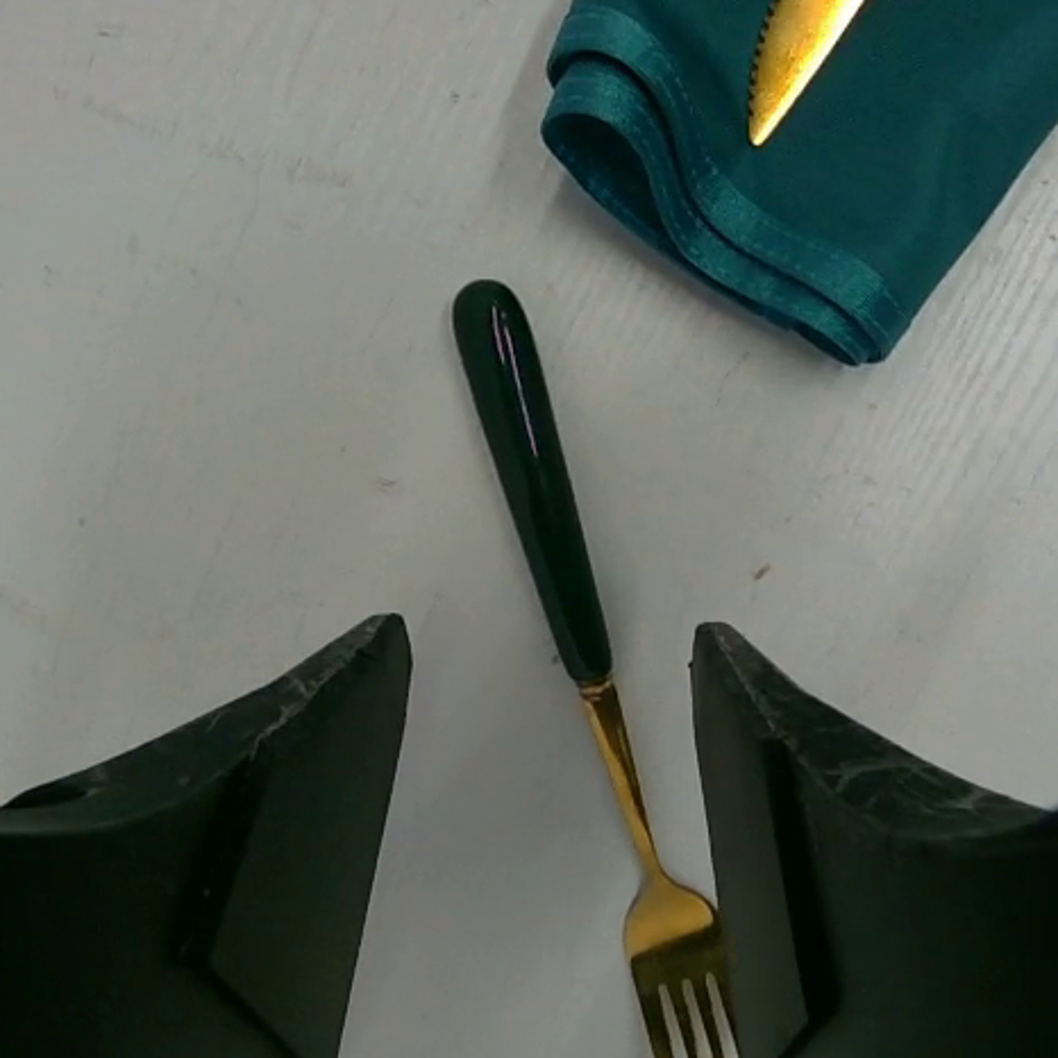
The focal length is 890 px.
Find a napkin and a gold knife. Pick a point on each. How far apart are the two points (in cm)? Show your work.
Napkin: pixel (834, 225), depth ≈ 16.1 cm
Gold knife: pixel (813, 35), depth ≈ 16.4 cm
Offset across the image ≈ 3.7 cm
Depth offset = 16.4 - 16.1 = 0.3 cm
Total distance = √(offset across the image² + depth offset²) = √(3.7² + 0.3²) = 3.7 cm
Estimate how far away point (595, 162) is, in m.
0.16
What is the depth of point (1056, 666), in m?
0.19
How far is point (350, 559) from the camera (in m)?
0.19
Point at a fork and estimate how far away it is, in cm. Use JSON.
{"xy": [673, 925], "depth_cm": 20.0}
